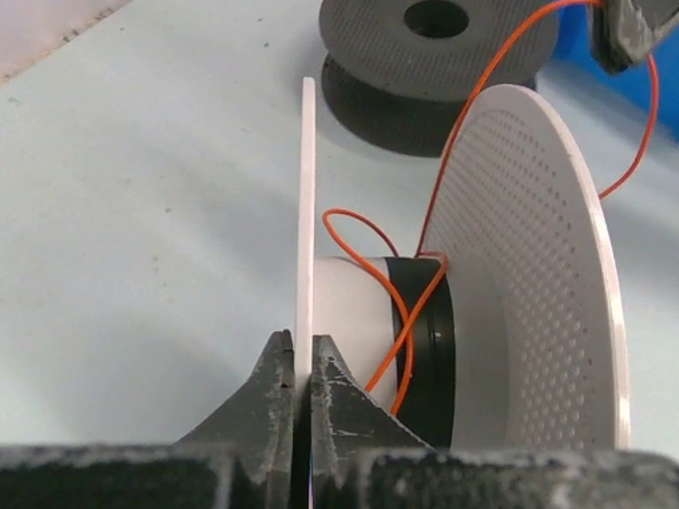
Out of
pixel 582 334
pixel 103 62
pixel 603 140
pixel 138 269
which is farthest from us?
pixel 103 62

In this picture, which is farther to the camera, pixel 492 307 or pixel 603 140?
pixel 603 140

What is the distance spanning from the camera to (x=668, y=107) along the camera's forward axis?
1.640 ft

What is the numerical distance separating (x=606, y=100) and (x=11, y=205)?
20.90 inches

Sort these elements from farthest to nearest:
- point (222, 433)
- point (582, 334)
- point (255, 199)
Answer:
point (255, 199) > point (582, 334) > point (222, 433)

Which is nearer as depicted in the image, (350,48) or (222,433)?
(222,433)

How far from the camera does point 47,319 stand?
413 mm

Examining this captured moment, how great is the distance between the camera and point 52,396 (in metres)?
0.381

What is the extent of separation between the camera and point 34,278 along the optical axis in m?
0.433

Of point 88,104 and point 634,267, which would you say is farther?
point 88,104

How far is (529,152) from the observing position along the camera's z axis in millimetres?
162

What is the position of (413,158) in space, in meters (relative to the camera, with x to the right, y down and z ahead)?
(0.062, -0.082, 0.498)

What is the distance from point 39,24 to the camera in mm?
584

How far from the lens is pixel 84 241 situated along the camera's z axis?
0.452 meters

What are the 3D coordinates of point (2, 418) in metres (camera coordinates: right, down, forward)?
(-0.229, 0.111, 0.372)

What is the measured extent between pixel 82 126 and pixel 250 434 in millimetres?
517

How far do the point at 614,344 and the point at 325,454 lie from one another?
7.5 cm

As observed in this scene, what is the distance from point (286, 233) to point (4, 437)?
24.4cm

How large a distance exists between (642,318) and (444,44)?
0.854 feet

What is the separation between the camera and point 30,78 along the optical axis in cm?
56.0

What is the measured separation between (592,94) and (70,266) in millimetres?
478

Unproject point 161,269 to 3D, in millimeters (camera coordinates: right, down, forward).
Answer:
(-138, 11, 437)

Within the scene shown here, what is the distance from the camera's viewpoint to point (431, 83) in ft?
1.484
